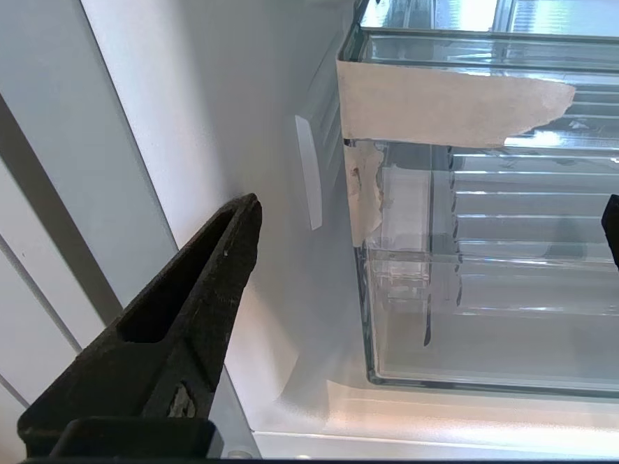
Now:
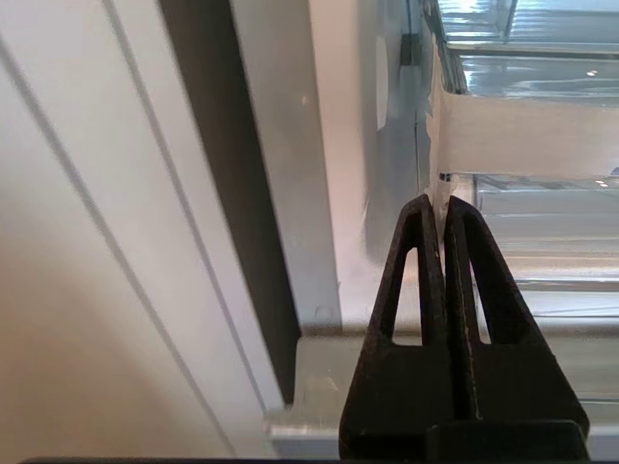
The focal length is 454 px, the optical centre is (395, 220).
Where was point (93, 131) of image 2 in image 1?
out of view
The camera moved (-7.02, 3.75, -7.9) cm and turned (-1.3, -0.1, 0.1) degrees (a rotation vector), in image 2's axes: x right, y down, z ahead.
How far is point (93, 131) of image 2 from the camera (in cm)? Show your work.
In image 1: out of view, so can't triangulate
Estimated depth ~ 22.0 cm
